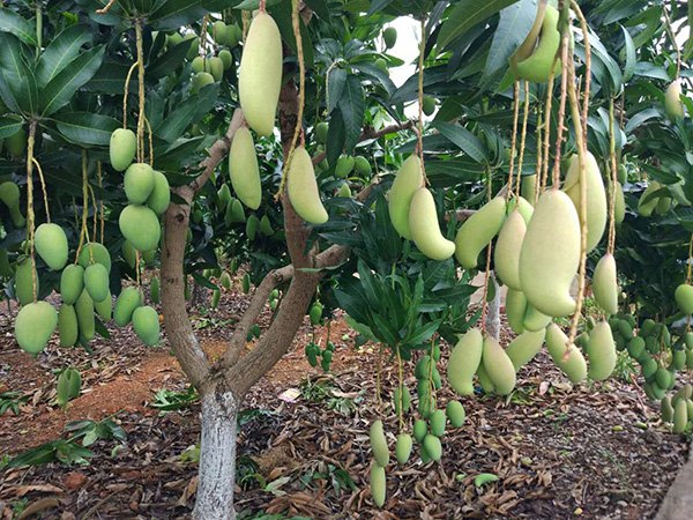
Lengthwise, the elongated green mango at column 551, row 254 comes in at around 0.17 meters.
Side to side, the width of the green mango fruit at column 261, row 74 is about 0.07 meters.
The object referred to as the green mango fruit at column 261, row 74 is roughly 0.19 meters long.
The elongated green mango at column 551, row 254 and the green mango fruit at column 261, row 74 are 0.53 meters apart.
